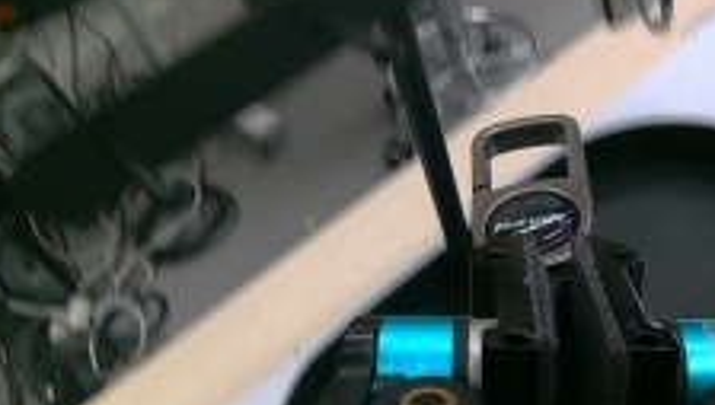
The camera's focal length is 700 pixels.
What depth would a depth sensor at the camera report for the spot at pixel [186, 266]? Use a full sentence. The spot at pixel [186, 266] has a depth from the camera of 144.9 centimetres.
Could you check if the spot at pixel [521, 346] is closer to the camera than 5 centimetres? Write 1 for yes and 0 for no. 0
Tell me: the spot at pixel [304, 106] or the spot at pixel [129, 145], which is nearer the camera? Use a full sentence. Out of the spot at pixel [304, 106] and the spot at pixel [129, 145], closest to the camera is the spot at pixel [129, 145].
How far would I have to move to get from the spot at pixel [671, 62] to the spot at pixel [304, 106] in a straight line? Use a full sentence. From the spot at pixel [671, 62] to the spot at pixel [304, 106] it is 131.7 centimetres.
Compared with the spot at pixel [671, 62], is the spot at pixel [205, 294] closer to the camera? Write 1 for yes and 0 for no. 0
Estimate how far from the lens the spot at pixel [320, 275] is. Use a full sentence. The depth of the spot at pixel [320, 275] is 42.2 centimetres.
